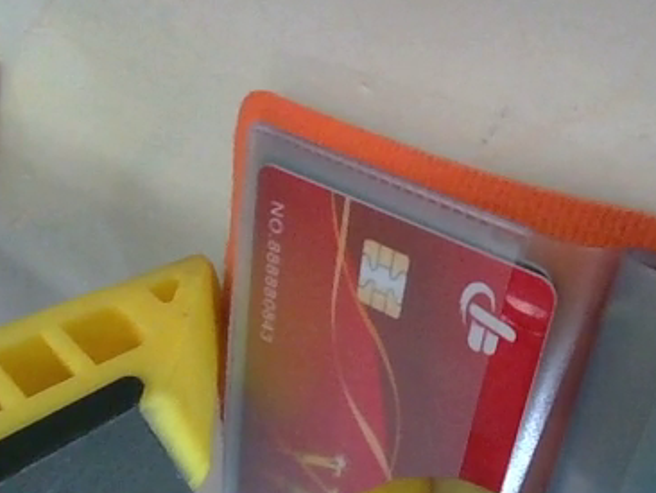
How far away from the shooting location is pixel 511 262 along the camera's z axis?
3.74 inches

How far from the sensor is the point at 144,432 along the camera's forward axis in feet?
0.366

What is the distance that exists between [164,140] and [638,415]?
111 millimetres

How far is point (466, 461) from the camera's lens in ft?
0.353

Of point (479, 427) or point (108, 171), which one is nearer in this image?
point (479, 427)

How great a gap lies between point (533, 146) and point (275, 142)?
4.3cm

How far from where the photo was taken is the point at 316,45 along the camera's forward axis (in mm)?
122

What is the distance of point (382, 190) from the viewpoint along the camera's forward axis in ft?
0.350

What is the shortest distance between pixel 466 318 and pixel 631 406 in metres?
0.026

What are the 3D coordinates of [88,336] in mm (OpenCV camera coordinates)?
(-39, 15, 121)

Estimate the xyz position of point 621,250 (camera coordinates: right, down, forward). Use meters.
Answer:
(0.040, 0.000, 0.091)

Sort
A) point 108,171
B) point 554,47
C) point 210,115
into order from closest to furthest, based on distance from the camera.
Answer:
point 554,47 → point 210,115 → point 108,171

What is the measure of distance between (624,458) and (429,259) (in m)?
0.040

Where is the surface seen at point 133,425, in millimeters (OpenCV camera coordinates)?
(-29, 27, 109)

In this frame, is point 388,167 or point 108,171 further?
point 108,171

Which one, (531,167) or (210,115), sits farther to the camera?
(210,115)

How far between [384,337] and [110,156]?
9.1 cm

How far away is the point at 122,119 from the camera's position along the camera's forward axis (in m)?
0.165

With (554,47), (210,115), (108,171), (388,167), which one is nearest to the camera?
(554,47)

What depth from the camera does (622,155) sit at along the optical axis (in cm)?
9.1

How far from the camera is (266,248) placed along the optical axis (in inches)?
4.93

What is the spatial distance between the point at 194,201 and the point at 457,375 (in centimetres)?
7.6

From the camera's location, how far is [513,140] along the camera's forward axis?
4.01 inches
